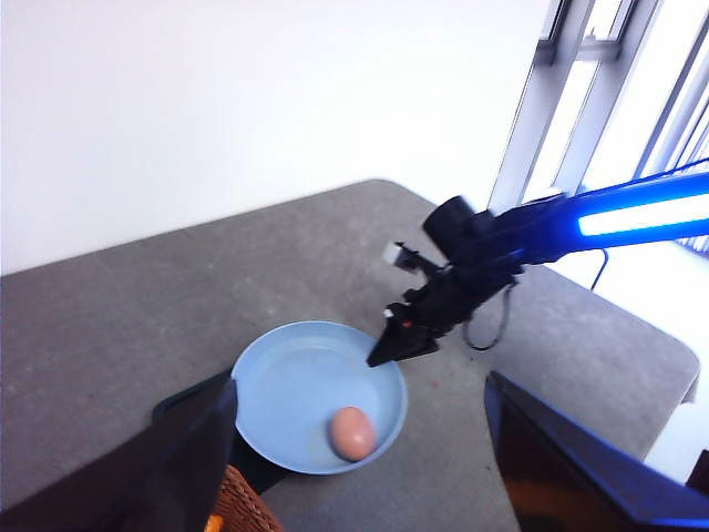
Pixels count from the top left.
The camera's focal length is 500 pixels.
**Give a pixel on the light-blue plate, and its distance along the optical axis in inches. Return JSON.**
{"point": [298, 377], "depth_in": 26.2}

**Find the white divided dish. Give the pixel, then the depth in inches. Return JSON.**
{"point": null, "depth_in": null}

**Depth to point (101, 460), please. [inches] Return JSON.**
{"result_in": 3.3}

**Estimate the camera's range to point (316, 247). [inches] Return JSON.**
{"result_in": 37.6}

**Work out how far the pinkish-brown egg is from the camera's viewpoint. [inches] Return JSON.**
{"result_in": 22.4}

